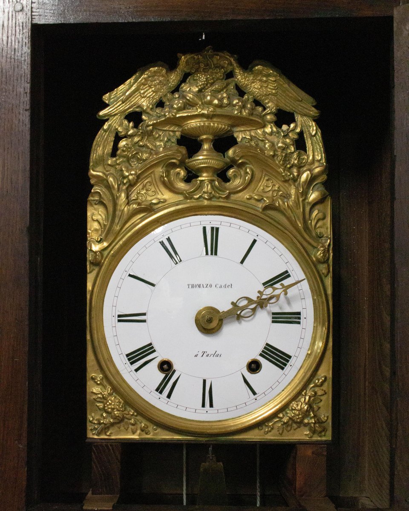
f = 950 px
<question>teleop here, will the clock dial near (x=212, y=285) fit between the pads at 0.1 m open? True or false?</question>
<answer>false</answer>
<question>Looking at the clock, how wide is it?</question>
<answer>About 0.255 m across.</answer>
<question>longest dimension the clock</question>
<answer>I make the clock about 0.415 m.</answer>
<question>The floral ornament near (x=113, y=412), length end to end?</question>
<answer>It measures roughly 0.076 m.</answer>
